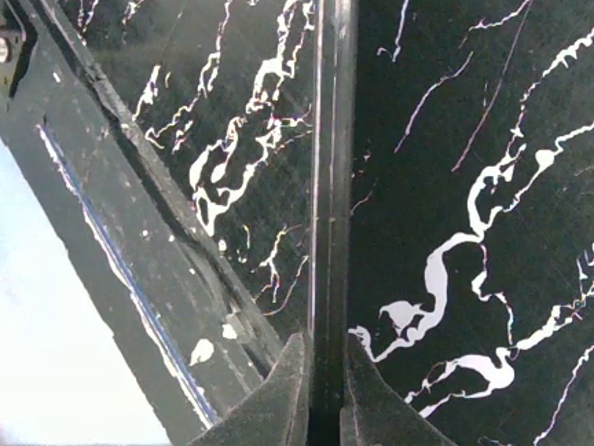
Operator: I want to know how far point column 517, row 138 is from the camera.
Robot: roughly 9.0 in
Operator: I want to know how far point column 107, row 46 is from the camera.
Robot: roughly 16.2 in
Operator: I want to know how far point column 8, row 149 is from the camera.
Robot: roughly 21.2 in
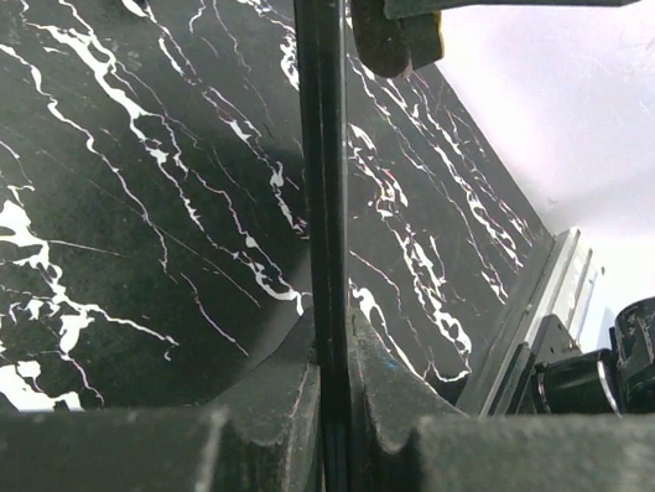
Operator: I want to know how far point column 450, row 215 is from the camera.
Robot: roughly 18.9 in
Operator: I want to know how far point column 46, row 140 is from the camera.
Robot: roughly 10.1 in
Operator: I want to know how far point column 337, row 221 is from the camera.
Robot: roughly 3.3 in
